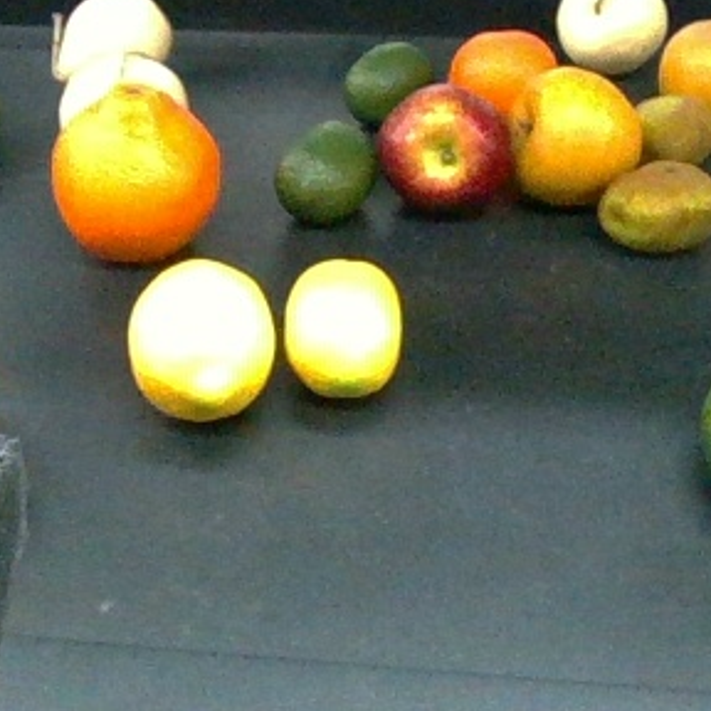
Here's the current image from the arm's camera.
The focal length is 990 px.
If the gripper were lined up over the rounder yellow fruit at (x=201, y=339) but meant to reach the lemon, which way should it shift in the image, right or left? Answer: right
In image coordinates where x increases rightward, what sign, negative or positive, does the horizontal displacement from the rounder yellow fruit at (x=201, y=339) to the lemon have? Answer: positive
